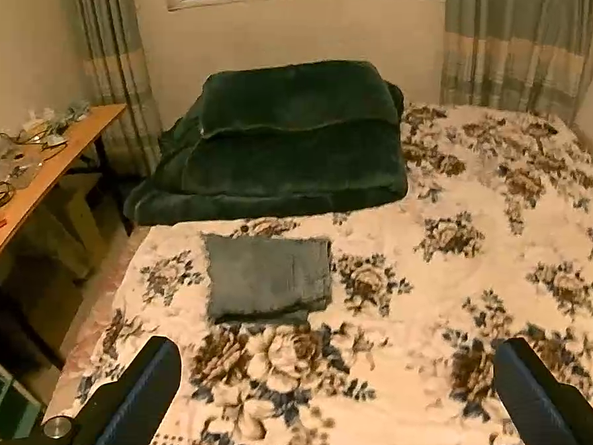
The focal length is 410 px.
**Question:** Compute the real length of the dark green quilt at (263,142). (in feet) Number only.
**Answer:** 2.9

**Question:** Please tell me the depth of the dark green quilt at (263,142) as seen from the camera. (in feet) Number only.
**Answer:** 4.5

